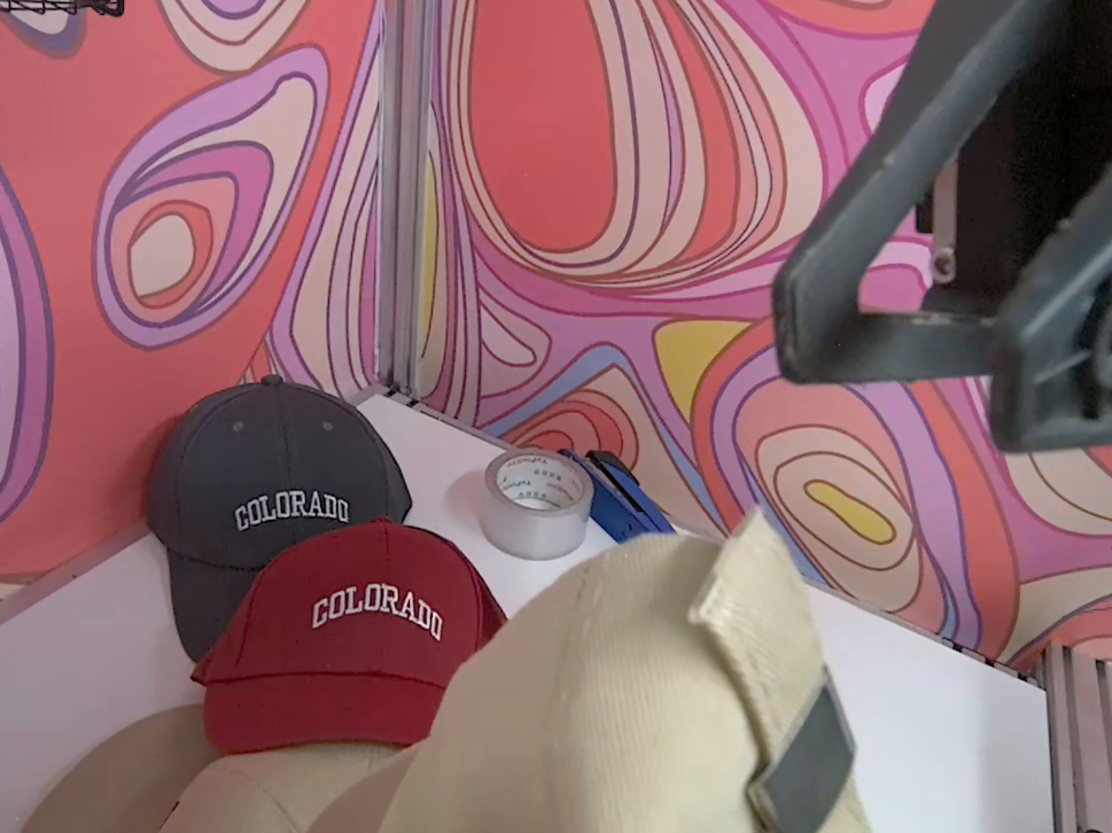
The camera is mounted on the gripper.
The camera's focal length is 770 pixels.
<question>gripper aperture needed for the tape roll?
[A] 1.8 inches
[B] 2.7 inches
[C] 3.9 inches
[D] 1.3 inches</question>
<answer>C</answer>
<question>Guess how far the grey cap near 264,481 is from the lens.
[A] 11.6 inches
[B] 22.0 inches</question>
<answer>B</answer>
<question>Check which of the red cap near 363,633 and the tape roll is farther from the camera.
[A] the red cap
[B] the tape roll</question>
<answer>B</answer>
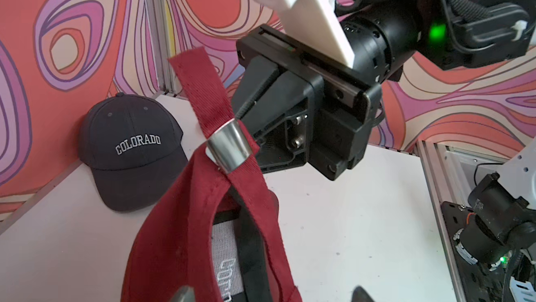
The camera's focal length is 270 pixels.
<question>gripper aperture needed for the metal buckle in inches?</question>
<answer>0.8 inches</answer>
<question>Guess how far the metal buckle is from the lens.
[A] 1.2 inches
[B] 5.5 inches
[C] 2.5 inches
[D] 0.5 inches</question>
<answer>B</answer>
